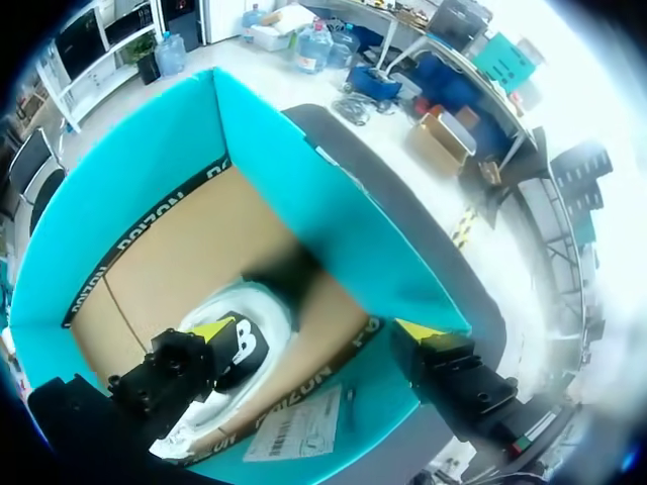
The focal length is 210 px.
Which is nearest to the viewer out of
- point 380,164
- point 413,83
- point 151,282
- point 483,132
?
point 151,282

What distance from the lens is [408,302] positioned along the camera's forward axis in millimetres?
155

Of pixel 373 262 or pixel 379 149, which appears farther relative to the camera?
pixel 379 149

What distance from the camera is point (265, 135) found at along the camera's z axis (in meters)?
0.15

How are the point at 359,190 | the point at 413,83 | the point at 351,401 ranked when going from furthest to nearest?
the point at 413,83 → the point at 351,401 → the point at 359,190

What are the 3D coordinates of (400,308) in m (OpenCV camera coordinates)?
(0.074, 0.056, 0.173)

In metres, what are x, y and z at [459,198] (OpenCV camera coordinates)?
(1.121, -0.367, 1.382)

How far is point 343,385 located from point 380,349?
0.05 metres

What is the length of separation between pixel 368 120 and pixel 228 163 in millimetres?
1448

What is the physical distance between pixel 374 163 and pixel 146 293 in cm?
37.5

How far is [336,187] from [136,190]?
0.20 metres

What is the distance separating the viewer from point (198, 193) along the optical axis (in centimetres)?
24.1

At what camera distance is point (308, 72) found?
4.529 ft

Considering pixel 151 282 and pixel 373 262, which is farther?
pixel 151 282

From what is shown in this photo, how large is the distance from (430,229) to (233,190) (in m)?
0.30

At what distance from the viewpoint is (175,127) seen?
0.14 m

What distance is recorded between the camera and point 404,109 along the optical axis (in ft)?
4.91

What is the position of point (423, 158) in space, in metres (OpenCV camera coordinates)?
(0.801, -0.658, 1.377)

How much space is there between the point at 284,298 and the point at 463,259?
1.014 feet

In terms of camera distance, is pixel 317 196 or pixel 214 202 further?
pixel 214 202

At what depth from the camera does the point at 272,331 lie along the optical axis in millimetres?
129

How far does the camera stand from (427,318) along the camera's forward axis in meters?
0.15

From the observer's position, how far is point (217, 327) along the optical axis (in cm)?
8.6
